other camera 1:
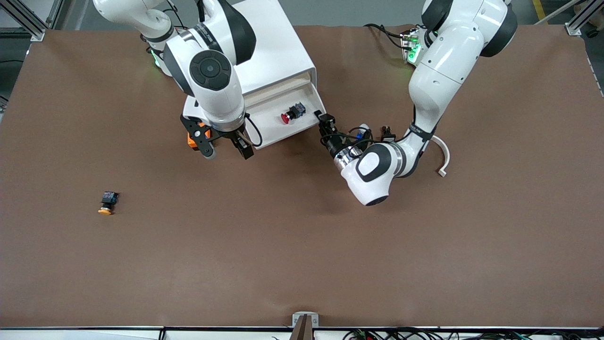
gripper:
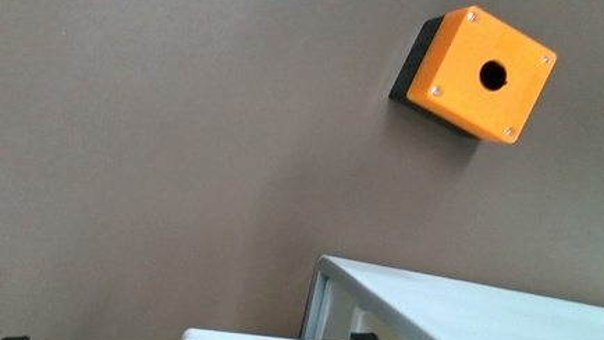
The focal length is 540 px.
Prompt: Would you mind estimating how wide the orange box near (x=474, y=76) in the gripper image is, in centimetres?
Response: roughly 8.5 cm

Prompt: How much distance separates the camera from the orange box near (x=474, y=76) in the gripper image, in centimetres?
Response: roughly 37.7 cm

